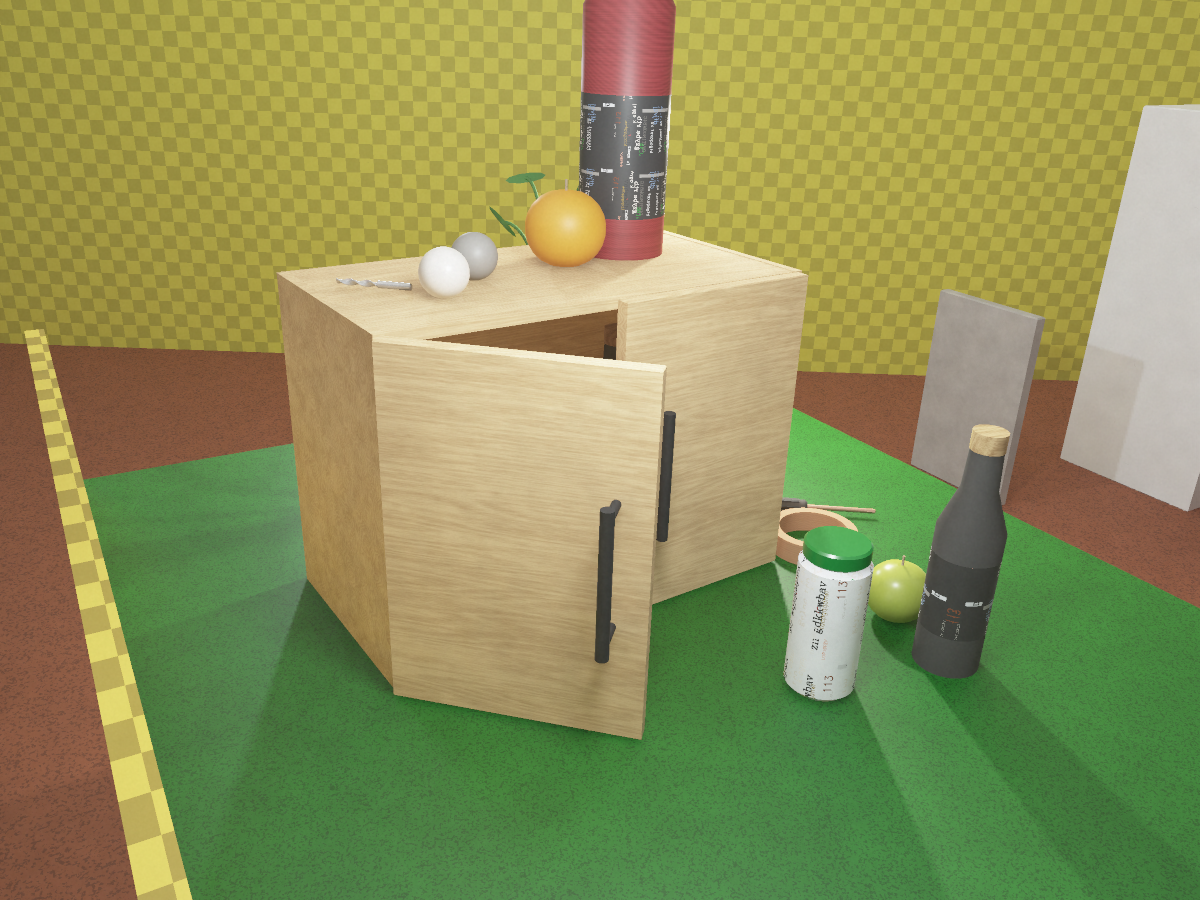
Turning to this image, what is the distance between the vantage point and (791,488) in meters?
1.260

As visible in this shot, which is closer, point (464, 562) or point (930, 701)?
point (464, 562)

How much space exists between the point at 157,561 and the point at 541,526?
51.8cm

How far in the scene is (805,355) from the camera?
3934 mm

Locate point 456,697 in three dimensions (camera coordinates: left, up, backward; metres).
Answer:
(0.121, -0.208, -0.835)

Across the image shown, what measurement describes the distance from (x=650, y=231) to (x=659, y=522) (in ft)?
0.964

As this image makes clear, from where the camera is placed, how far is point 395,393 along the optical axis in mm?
736

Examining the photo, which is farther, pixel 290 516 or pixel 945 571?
pixel 290 516

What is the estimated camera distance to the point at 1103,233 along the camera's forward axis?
3726 millimetres

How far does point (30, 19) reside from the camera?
137.23 inches

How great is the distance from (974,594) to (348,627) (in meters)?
0.571

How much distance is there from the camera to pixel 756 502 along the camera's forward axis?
1032 mm

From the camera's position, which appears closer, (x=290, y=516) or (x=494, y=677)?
(x=494, y=677)

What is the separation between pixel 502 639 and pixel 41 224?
3.746 m

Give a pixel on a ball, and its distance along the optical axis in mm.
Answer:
[477, 254], 868 mm

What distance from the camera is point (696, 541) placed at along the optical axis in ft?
3.278

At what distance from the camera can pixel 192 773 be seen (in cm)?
75.9

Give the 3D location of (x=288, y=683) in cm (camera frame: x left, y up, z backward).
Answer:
(27.1, -20.3, -86.4)
